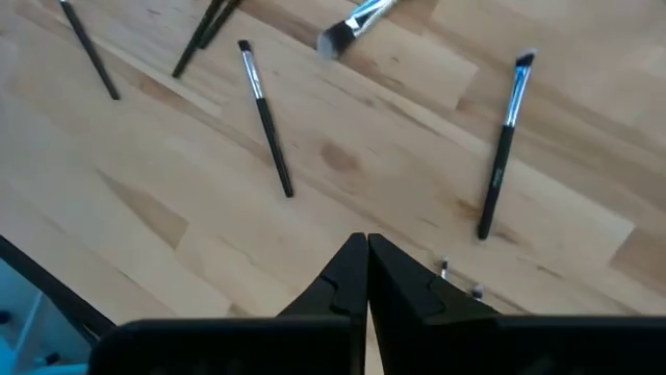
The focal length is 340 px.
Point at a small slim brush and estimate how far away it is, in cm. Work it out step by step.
Position in the image: (523, 61)
Endpoints: (479, 239), (527, 50)
Span in pixels = sqrt((527 - 479)^2 + (239 - 50)^2) = 195 px
Actual span ≈ 13.6 cm
Distance = focal length * actual span / span in pixels = 340 * 13.6 / 195 = 23.7 cm
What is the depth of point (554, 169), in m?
0.233
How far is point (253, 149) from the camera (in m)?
0.281
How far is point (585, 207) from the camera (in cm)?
23.1
